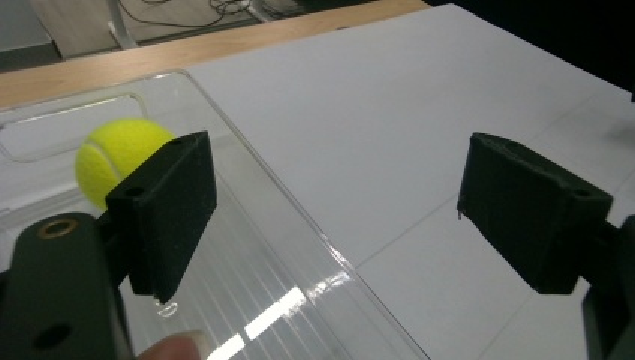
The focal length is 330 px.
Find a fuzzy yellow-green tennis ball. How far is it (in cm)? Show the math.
Position in the image: (120, 146)
Endpoints: (81, 187), (147, 120)
Size in pixels = √((147 − 81)² + (187 − 120)²) = 94 px
Actual size ≈ 5.7 cm
Distance from the camera = focal length × actual size ÷ size in pixels = 330 × 5.7 ÷ 94 = 20.0 cm
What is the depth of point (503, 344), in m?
0.215
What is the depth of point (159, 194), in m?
0.072
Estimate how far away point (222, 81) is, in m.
0.363
